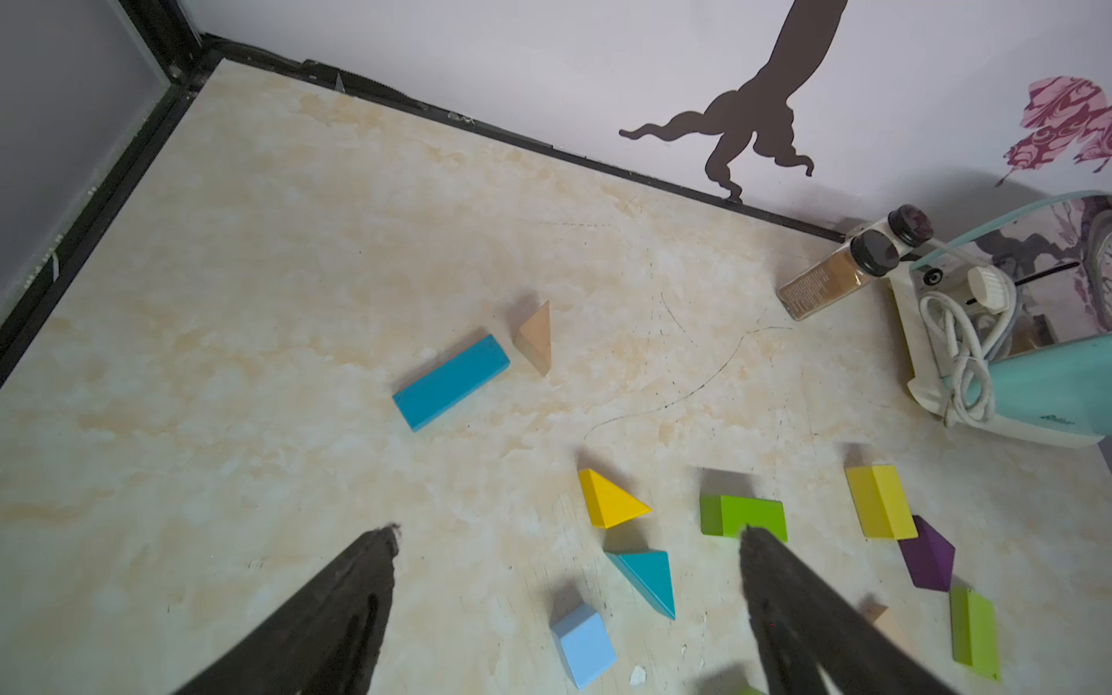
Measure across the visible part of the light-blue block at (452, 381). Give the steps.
Physical size ≈ 9.0 cm
Opposite edges: (402, 414), (502, 350)
Apparent size = sqrt((502 - 402)^2 + (414 - 350)^2) = 119 px
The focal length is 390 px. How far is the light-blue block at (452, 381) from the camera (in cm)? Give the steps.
Depth = focal length * physical size / apparent size = 390 * 9.0 / 119 = 29.5 cm
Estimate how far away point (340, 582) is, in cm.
7.8
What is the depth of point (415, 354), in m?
0.321
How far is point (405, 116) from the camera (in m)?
0.409
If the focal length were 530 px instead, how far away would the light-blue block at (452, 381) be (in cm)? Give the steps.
Depth = focal length * physical size / apparent size = 530 * 9.0 / 119 = 40.1 cm
